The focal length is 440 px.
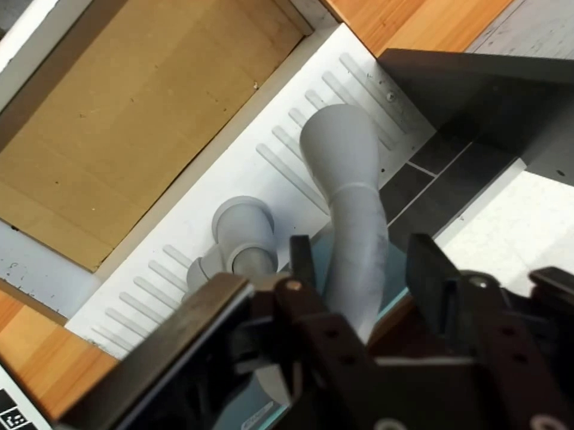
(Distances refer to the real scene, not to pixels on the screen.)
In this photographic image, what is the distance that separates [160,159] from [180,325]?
0.355 meters

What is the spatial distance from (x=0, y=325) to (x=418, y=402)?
0.386m

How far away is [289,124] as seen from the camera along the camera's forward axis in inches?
13.43

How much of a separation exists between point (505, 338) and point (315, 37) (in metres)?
0.325

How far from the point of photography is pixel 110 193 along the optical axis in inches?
17.20

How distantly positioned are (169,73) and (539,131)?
12.31 inches

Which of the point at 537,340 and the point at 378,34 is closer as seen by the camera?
the point at 537,340

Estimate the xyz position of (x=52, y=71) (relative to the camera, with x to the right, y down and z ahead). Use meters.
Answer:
(-0.202, -0.125, 0.382)

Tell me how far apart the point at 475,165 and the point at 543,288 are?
0.186 m

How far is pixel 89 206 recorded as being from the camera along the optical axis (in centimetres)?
43.8

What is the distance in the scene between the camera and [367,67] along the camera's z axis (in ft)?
1.090

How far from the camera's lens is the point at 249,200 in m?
0.359

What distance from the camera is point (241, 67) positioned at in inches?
16.37

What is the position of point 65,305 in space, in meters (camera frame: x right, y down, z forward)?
(-0.198, 0.081, 0.395)

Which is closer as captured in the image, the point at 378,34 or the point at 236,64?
the point at 378,34

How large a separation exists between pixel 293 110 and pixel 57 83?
0.215 meters

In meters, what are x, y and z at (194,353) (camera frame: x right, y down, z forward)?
(-0.020, 0.030, 0.094)

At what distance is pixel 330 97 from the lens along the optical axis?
0.337 meters

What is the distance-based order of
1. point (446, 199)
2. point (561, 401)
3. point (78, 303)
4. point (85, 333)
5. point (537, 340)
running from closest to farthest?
point (561, 401) < point (537, 340) < point (446, 199) < point (85, 333) < point (78, 303)

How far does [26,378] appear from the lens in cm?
38.1

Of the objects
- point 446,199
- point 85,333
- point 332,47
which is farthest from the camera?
point 85,333

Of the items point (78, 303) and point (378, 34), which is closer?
point (378, 34)

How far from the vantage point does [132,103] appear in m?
0.408
